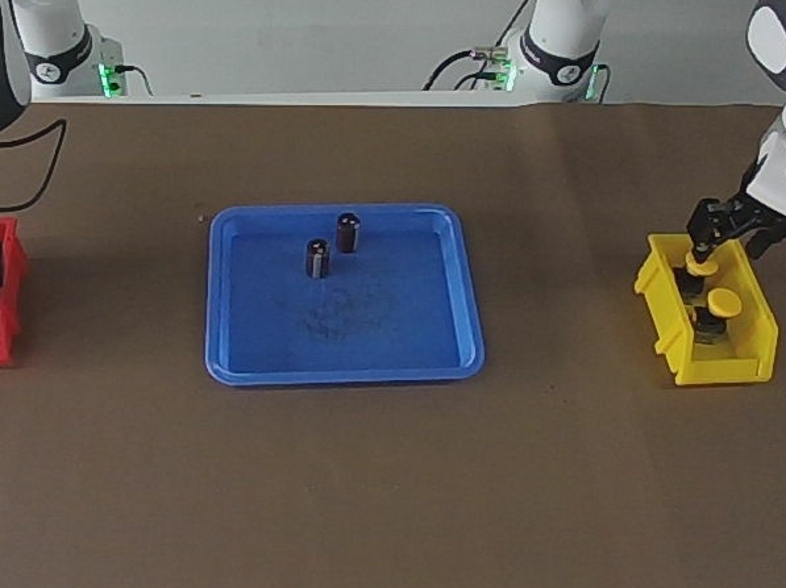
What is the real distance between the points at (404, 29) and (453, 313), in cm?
109.7
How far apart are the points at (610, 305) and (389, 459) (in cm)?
36.1
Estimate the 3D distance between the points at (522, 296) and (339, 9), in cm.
104.5
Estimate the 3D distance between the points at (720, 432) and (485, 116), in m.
0.56
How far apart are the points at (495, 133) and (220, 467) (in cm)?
65.2
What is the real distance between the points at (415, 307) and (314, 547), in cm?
33.1
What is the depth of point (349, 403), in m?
0.95
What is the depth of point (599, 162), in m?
1.18
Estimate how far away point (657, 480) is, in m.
0.90
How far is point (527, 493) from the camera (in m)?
0.90
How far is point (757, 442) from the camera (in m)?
0.93
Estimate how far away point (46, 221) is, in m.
1.10
